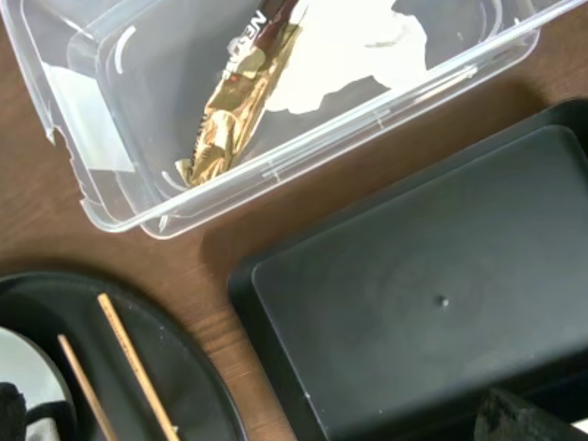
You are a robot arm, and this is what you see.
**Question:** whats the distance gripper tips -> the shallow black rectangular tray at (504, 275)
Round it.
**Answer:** About 30 cm.

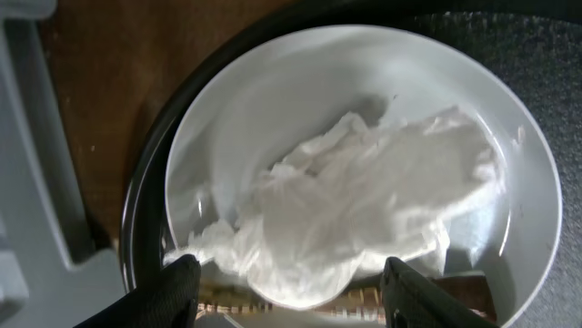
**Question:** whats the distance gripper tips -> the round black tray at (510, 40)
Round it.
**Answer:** About 13 cm.

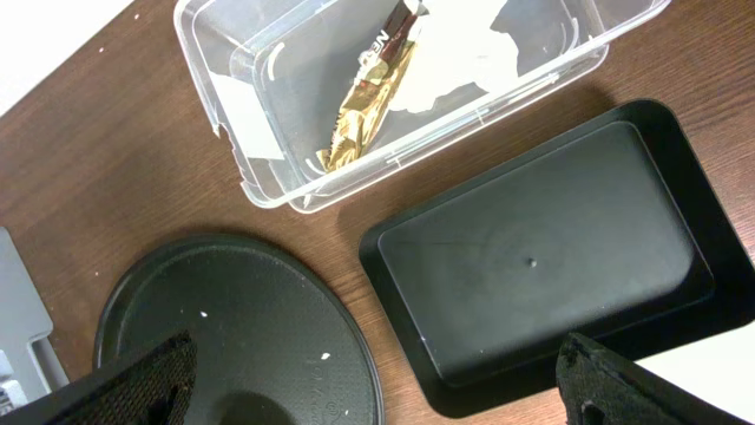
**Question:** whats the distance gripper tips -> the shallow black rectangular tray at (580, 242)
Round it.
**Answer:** About 30 cm.

